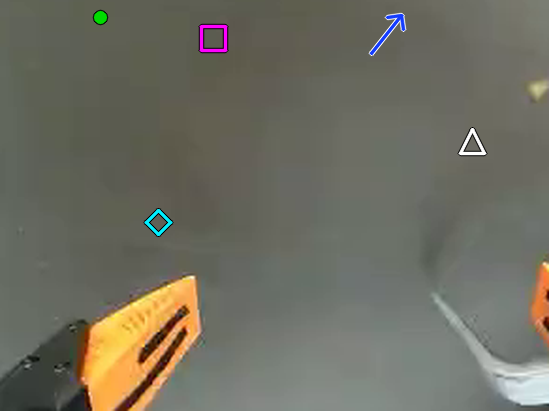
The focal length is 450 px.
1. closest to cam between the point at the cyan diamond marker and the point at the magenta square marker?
the point at the magenta square marker
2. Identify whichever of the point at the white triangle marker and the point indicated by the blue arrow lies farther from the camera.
the point at the white triangle marker
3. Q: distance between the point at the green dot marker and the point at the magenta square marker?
36 mm
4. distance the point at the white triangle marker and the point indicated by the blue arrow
58 mm
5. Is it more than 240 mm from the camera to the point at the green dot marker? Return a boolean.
false
